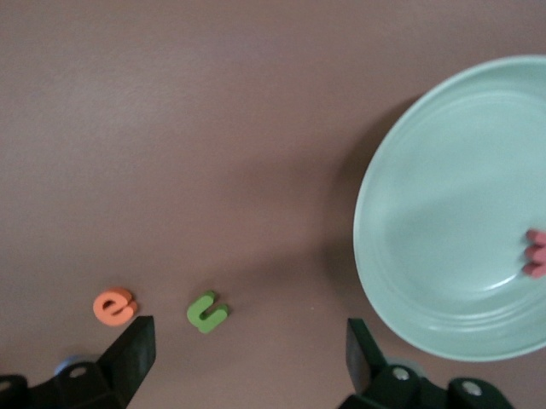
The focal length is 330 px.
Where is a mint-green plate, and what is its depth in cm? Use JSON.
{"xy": [452, 195], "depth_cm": 22.3}
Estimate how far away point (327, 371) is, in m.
0.254
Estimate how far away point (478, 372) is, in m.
0.262
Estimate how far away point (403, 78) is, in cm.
21.0
